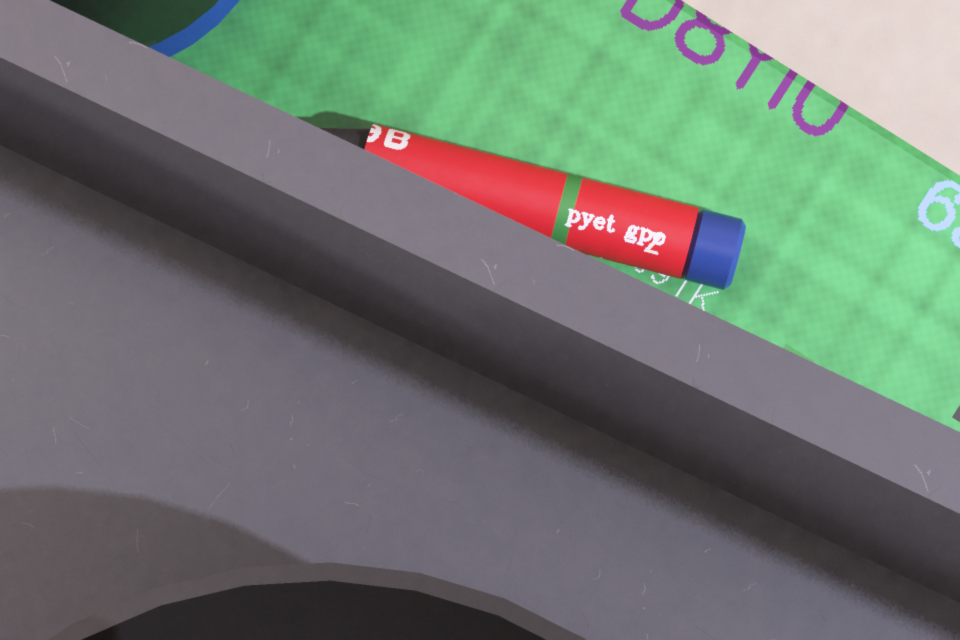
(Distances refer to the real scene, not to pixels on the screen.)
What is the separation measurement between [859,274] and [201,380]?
0.121 meters

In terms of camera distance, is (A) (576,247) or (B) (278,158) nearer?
(B) (278,158)

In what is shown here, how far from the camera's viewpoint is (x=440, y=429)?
0.626 meters

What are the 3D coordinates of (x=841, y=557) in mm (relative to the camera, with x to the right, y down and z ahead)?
(65, 43, 623)

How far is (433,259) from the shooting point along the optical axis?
1.679ft

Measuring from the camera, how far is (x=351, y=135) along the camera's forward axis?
2.050ft

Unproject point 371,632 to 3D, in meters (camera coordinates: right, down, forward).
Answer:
(-0.018, 0.053, 0.586)

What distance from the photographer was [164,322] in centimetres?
62.8

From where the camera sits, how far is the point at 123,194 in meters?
0.616

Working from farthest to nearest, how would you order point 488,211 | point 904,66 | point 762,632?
point 904,66 → point 762,632 → point 488,211

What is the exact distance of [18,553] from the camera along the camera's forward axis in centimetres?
62.3

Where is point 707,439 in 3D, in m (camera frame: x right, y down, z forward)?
(0.037, 0.019, 0.563)

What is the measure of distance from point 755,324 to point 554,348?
0.098m

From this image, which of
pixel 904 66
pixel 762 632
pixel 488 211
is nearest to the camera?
pixel 488 211

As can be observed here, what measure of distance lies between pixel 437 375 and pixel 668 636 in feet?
0.206

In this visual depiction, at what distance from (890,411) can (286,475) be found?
15.1 centimetres

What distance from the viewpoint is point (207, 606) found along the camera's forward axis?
575mm

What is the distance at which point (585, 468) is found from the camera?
0.625m

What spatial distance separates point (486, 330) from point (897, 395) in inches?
4.05

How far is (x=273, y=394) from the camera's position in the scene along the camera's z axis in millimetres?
627

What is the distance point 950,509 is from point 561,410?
128mm

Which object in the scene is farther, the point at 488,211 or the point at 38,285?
the point at 38,285

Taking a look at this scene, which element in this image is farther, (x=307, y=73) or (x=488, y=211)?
(x=307, y=73)
